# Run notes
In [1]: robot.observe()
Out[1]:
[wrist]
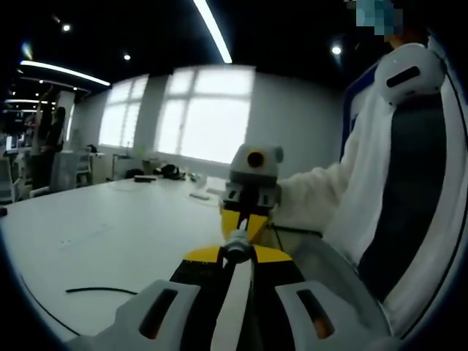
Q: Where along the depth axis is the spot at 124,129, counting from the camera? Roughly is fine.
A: Roughly 9 ft from the viewpoint.
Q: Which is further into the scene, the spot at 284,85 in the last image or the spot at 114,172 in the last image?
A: The spot at 114,172 in the last image.
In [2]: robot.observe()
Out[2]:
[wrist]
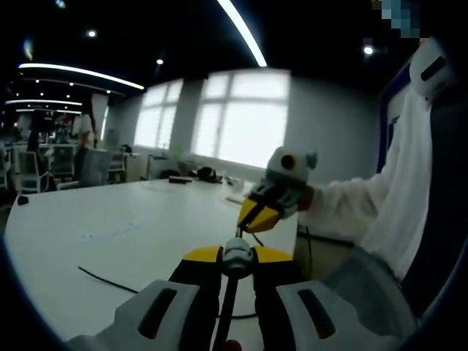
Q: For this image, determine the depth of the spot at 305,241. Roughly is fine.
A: Around 7 ft.
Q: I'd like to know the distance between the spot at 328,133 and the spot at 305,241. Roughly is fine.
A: About 6 ft.
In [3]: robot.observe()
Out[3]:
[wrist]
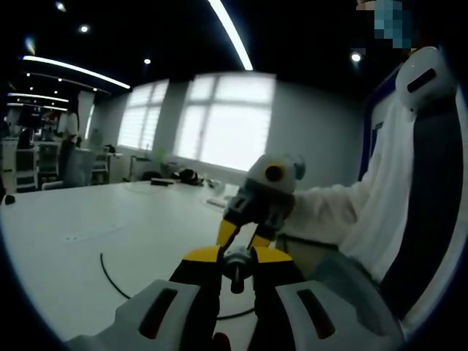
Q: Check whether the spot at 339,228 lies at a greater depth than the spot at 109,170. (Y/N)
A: N
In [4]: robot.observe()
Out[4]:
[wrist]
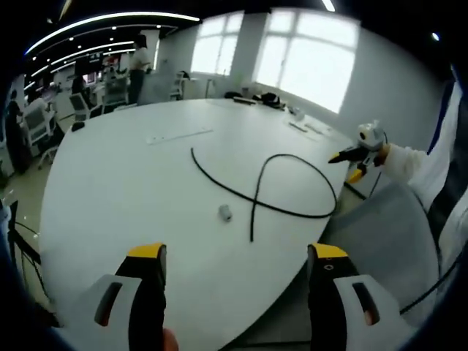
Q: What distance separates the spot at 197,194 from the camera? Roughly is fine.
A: The spot at 197,194 sits about 1 ft away.
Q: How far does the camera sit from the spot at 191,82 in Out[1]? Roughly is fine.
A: 8 ft from the camera.
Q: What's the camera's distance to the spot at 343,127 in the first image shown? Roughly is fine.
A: Close to 7 ft.
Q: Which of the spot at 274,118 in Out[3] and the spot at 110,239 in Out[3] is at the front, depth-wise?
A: The spot at 110,239 in Out[3] is closer.
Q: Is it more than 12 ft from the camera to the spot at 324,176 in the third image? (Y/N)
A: N
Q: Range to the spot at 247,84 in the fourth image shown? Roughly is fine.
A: Estimated at 9 ft.
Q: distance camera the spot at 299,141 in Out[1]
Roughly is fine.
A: Estimated at 7 ft.
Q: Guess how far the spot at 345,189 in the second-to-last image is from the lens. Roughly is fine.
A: 1 ft, roughly.
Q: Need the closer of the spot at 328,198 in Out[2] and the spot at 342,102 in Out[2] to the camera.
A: Should be the spot at 328,198 in Out[2].
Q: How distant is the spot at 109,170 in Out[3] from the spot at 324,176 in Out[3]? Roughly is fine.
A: Estimated: 13 ft.
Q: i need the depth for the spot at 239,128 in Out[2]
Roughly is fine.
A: Roughly 8 ft.
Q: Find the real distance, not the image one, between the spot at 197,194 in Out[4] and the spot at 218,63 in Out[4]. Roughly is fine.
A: I'd say 12 ft.
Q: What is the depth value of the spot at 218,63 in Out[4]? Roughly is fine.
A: Approximately 9 ft.
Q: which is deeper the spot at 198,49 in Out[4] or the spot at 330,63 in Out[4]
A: The spot at 198,49 in Out[4] is the farther one.
